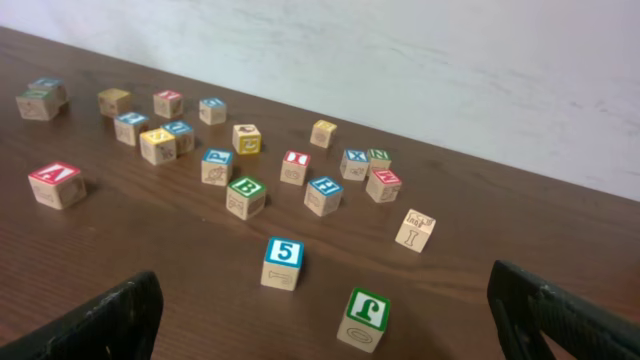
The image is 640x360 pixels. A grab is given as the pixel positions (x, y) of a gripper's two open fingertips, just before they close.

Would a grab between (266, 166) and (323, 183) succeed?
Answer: Yes

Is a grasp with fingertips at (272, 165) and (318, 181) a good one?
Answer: Yes

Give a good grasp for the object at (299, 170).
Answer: [[275, 168], [314, 179]]

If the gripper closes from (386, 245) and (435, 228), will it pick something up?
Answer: Yes

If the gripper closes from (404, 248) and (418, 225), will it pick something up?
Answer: Yes

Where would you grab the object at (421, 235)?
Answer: [[390, 226], [434, 247]]

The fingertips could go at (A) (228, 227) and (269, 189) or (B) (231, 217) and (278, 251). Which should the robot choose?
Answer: A

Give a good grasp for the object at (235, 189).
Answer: [[219, 191], [272, 216]]

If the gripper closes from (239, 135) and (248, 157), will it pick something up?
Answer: Yes

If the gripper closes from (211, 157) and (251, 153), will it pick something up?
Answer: No

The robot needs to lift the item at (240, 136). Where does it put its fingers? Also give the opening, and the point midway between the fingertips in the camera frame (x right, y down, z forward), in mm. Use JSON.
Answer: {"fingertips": [[226, 146], [264, 144]], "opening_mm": 53, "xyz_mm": [-98, -46, 451]}

